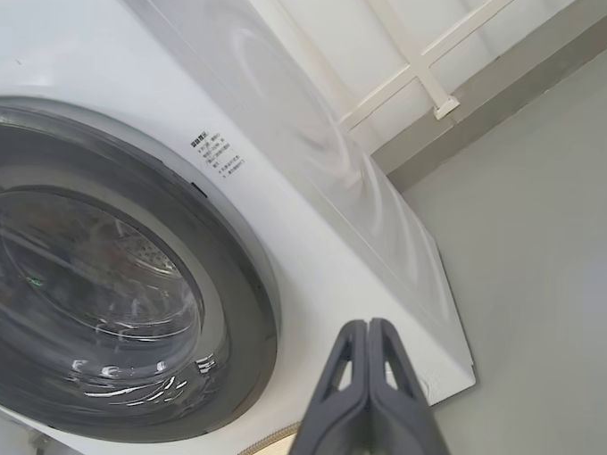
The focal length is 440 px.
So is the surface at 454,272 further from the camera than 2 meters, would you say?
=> No.
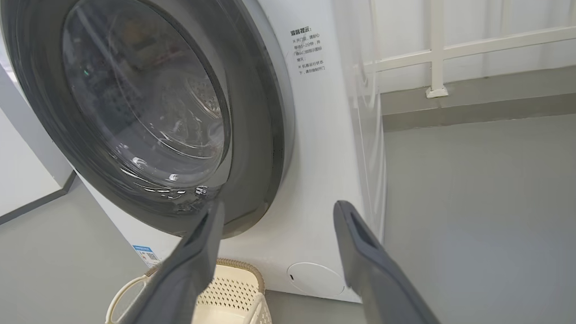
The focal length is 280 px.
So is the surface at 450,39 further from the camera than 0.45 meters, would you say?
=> Yes.
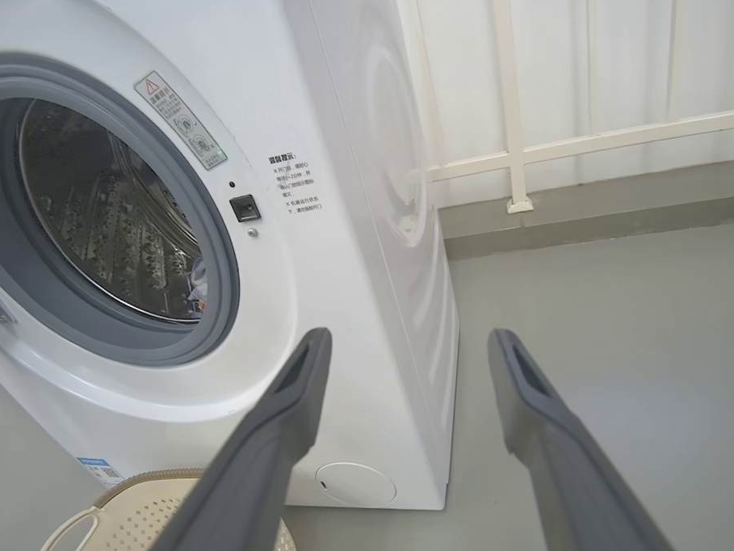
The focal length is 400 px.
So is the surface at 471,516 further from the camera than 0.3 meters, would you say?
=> Yes.
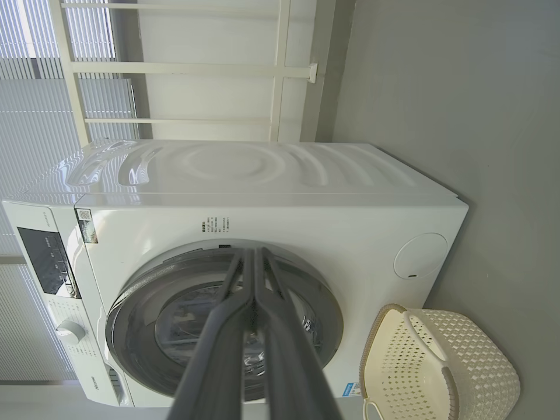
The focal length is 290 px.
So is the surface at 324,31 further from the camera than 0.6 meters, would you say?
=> Yes.
